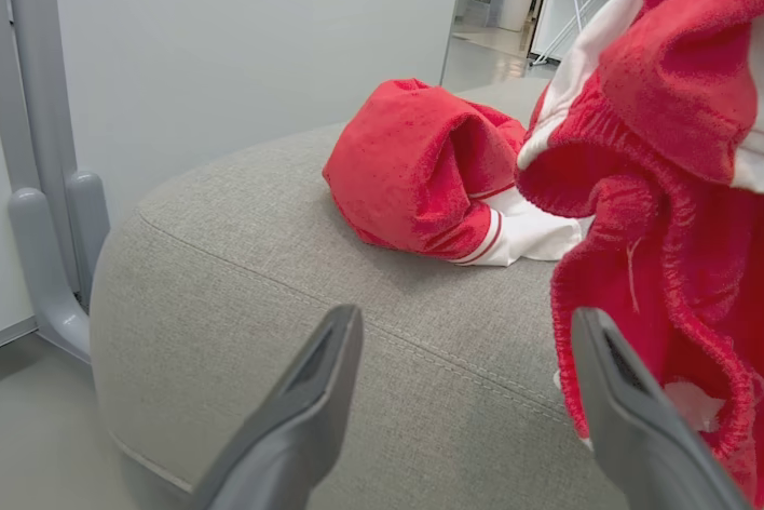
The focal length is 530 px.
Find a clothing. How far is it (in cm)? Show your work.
Location: (420, 170)
Opposite edges: (435, 257), (483, 106)
Apparent size = √((483 − 435)² + (257 − 106)²) = 158 px
Actual size ≈ 9.4 cm
Distance = focal length × actual size / apparent size = 530 × 9.4 / 158 = 31.5 cm
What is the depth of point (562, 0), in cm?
370.7
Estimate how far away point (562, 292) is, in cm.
18.4
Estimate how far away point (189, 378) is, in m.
0.370
